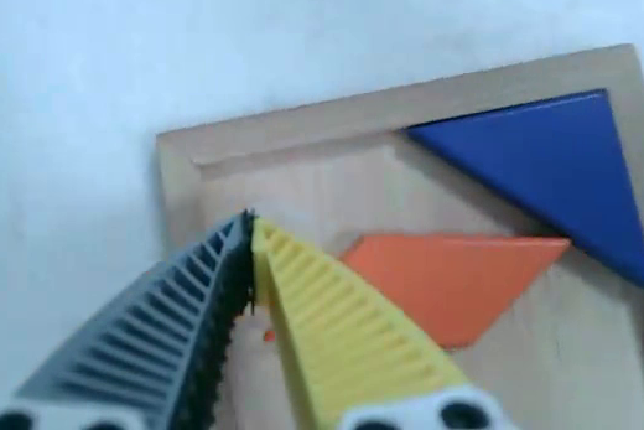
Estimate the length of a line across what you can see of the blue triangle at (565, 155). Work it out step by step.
Physical size: about 3.4 cm
Endpoints: (528, 213), (606, 93)
Size in the image = sqrt((606 - 528)^2 + (213 - 93)^2) = 143 px
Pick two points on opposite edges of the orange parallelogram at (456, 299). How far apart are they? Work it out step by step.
Physical size: about 2.6 cm
Endpoints: (456, 234), (456, 347)
Size in the image = 347 - 234 = 113 px
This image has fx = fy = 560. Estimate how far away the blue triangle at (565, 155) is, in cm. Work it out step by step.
Depth = focal length * physical size / size in the image = 560 * 3.4 / 143 = 13.3 cm
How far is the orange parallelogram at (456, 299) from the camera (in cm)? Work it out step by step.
Depth = focal length * physical size / size in the image = 560 * 2.6 / 113 = 12.9 cm
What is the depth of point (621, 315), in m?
0.14
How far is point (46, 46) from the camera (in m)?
0.15
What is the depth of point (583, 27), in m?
0.14
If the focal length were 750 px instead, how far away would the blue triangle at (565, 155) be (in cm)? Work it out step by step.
Depth = focal length * physical size / size in the image = 750 * 3.4 / 143 = 17.8 cm
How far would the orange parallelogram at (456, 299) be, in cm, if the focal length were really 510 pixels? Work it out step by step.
Depth = focal length * physical size / size in the image = 510 * 2.6 / 113 = 11.7 cm
